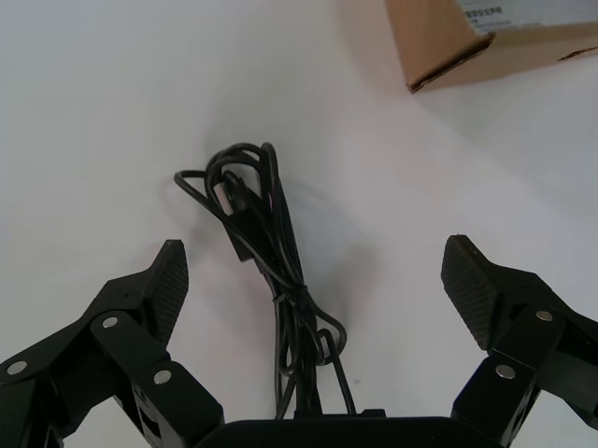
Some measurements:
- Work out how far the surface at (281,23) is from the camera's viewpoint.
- about 7.3 inches
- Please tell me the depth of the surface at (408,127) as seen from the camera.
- about 8.0 inches
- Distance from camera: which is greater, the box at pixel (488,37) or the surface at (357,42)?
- the surface at (357,42)
